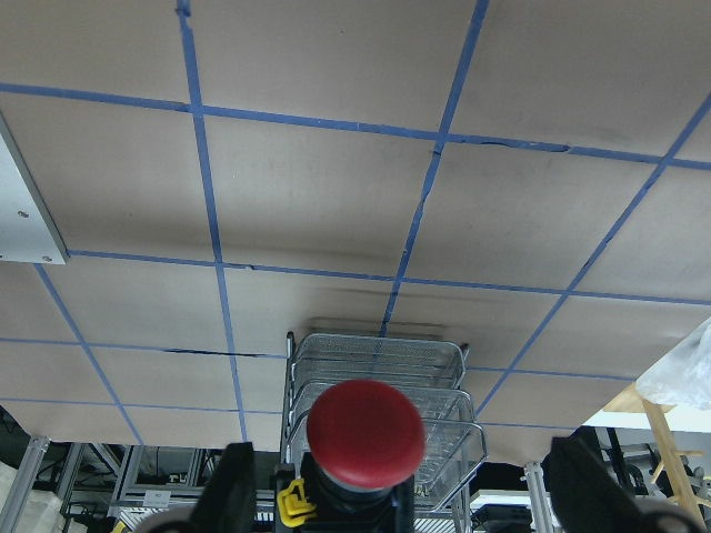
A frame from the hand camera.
How far away from the viewer does the surface at (200, 58) sit (m)? Digits only.

0.449

Camera distance of the surface at (477, 151) (m)? Digits only.

0.524

Depth comparison between the surface at (569, 103) and the surface at (383, 323): which is farther?

surface at (383, 323)

does the camera sit more than 1 metre from the surface at (299, 148)
(yes/no)

no

Work out how far the surface at (499, 83) is from the camera's viewpoint. Use m. Digits only.

0.464

For this image, determine the depth of the surface at (430, 149). Use m. Digits only.

0.523

